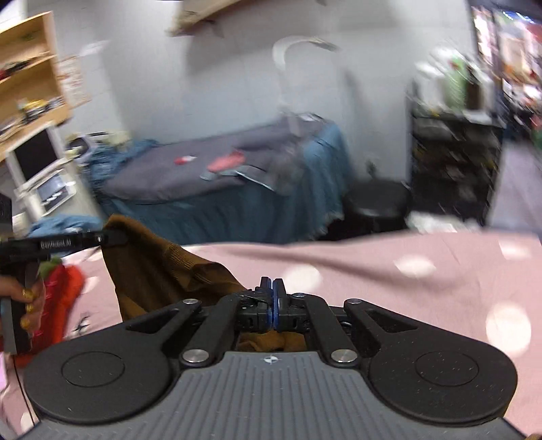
Say the depth of the pink dotted bedspread near x=390, y=267. Answer in centimetres.
=> 36.6
Is pixel x=131, y=340 nearer than 10 centimetres to the camera or not?
=> yes
